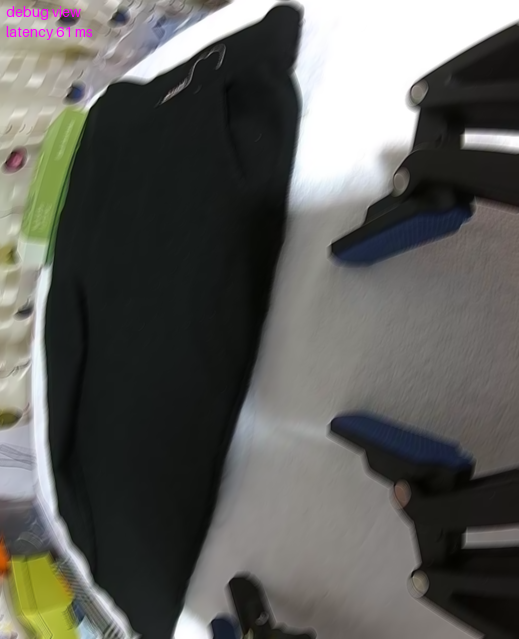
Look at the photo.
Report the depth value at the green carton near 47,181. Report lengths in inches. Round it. Approx. 14 inches
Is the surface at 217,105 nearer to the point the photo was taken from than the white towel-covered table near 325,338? No
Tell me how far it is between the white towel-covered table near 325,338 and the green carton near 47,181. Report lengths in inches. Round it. Approx. 17 inches
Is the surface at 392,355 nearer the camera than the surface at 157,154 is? Yes
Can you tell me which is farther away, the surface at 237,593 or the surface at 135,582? The surface at 135,582
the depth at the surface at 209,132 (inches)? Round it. Approx. 6 inches
